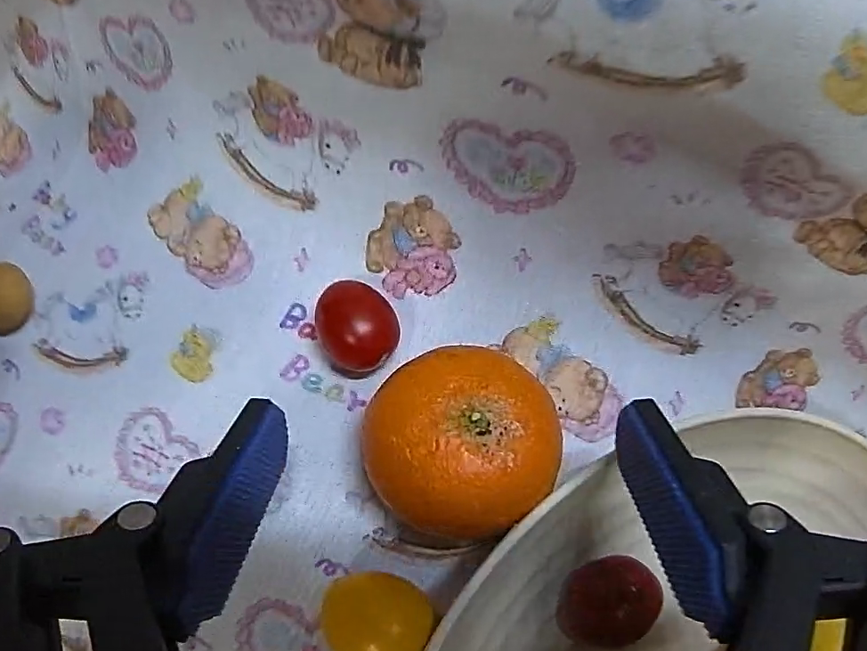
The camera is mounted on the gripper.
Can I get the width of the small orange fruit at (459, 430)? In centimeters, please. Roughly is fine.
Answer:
~5 cm.
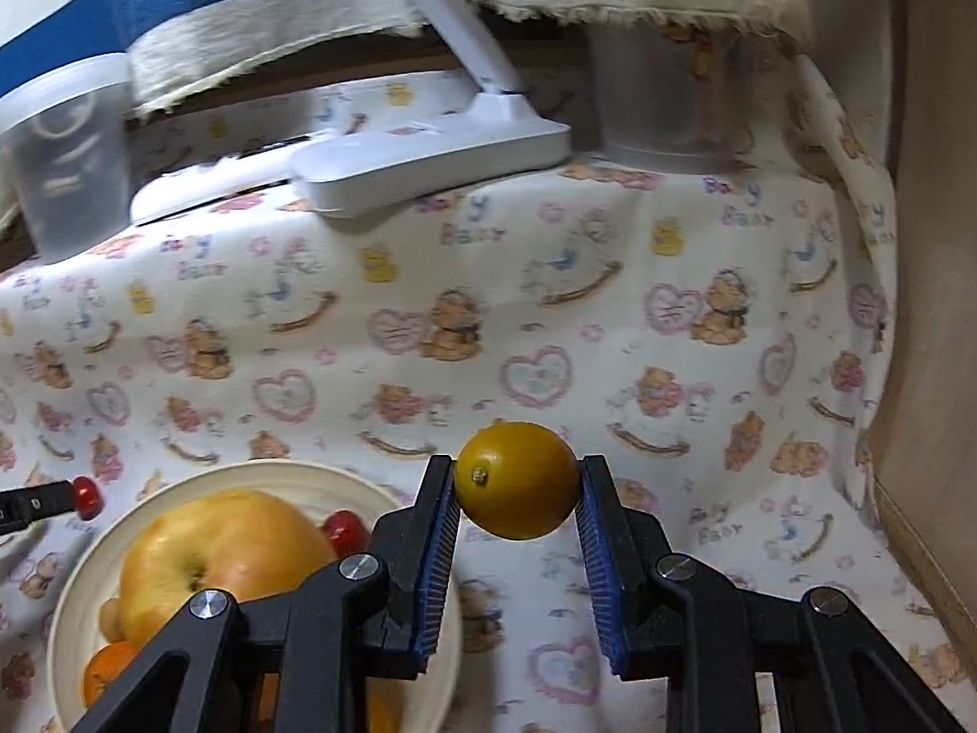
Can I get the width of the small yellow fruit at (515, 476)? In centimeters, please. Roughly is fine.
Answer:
~3 cm.
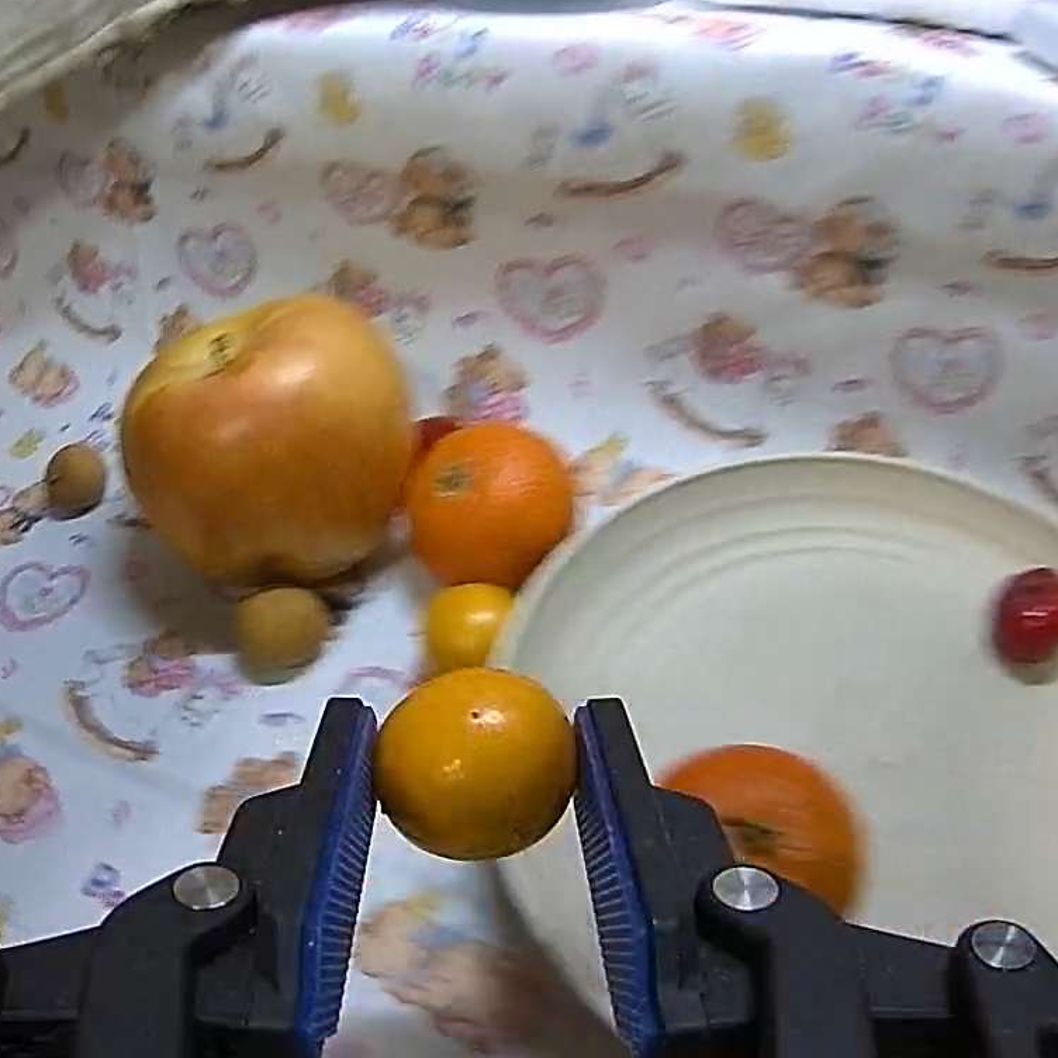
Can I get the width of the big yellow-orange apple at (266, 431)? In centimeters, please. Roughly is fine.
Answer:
~8 cm.
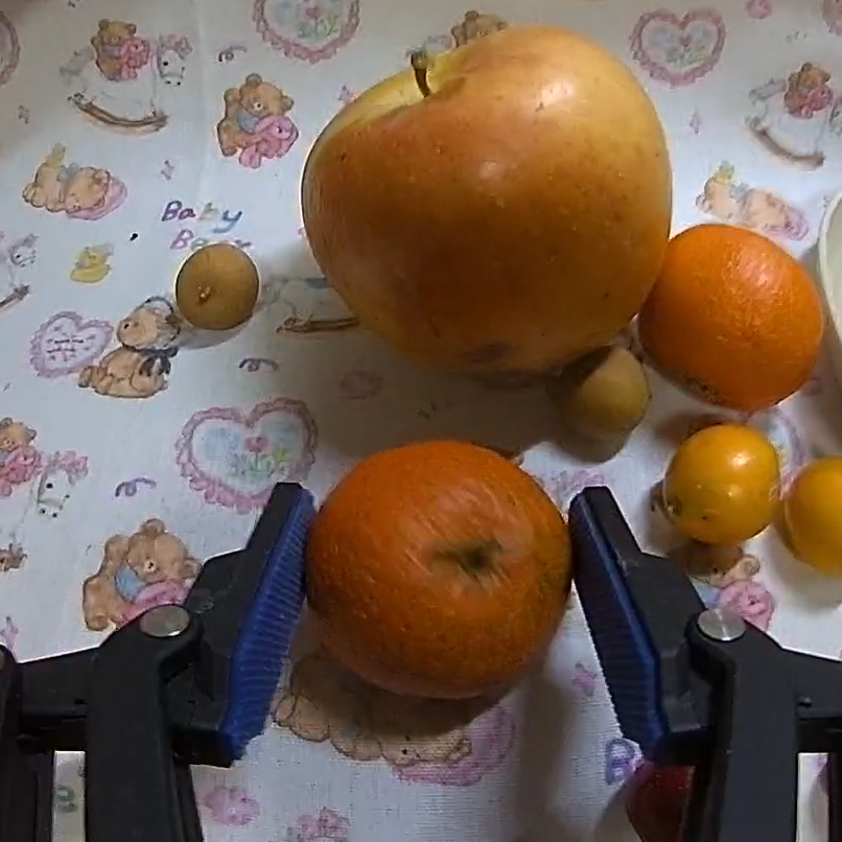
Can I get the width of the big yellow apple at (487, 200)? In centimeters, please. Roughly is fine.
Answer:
~8 cm.
